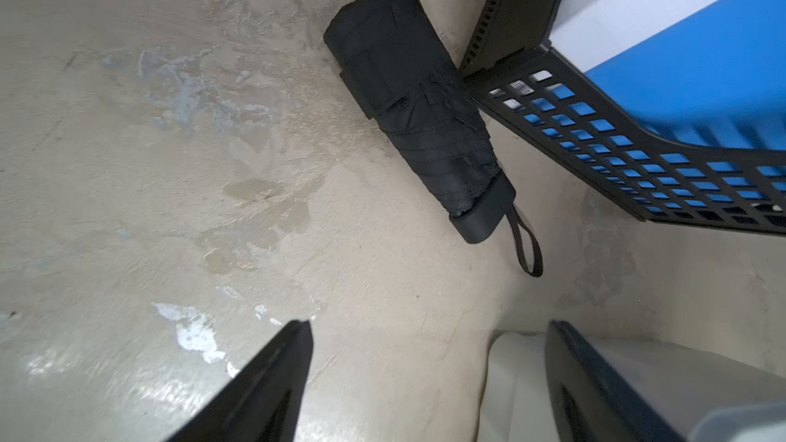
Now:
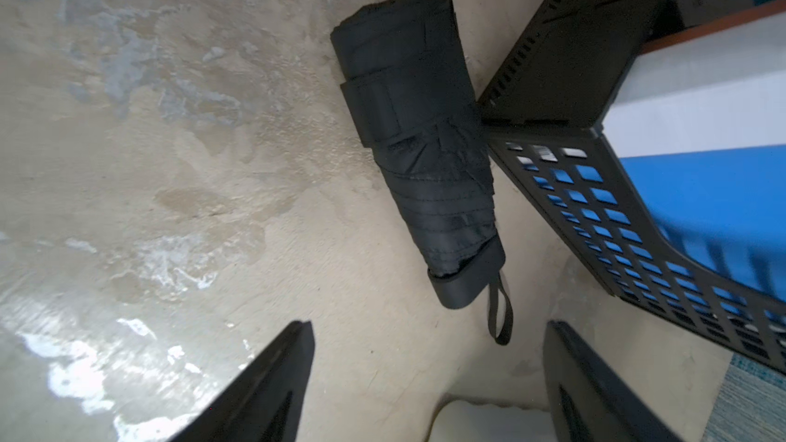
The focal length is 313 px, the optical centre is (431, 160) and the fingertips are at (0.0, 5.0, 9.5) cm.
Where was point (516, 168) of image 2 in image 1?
[508, 114]
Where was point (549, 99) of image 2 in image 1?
[510, 39]
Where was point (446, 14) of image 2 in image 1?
out of view
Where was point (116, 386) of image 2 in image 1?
[224, 339]
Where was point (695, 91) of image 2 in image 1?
out of view
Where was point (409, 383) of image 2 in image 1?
[458, 322]
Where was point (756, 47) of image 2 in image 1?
out of view
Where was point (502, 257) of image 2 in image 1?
[512, 191]
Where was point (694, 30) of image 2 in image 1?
out of view
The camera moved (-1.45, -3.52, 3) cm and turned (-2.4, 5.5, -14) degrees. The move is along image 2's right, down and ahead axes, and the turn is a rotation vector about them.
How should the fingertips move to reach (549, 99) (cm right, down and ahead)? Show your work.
Match in image 1: (510, 39)
Lens distortion: small, but non-square pixels can throw off triangulation
Depth by eye ≈ 16.1 cm
Right of the camera = (x - centre x) * depth / focal length = (549 - 431) * 16.1 / 313 = 6.1 cm
Down from the camera = (y - centre y) * depth / focal length = (99 - 160) * 16.1 / 313 = -3.1 cm
Offset = (right, down, depth) - fingertips = (6.1, -3.1, 16.1) - (0.0, 5.0, 9.5) = (6.1, -8.1, 6.6) cm
If I closed now, would that point be between the fingertips? no
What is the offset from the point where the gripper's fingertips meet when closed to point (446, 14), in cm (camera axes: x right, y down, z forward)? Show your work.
Match in image 1: out of view, so can't triangulate
Depth by eye ≈ 14.7 cm
Right of the camera ≈ 0.7 cm
Down from the camera ≈ -6.5 cm
Offset = (right, down, depth) - fingertips = (0.7, -6.5, 14.7) - (0.0, 5.0, 9.5) = (0.7, -11.5, 5.2) cm
If I closed now, would that point be between the fingertips? no
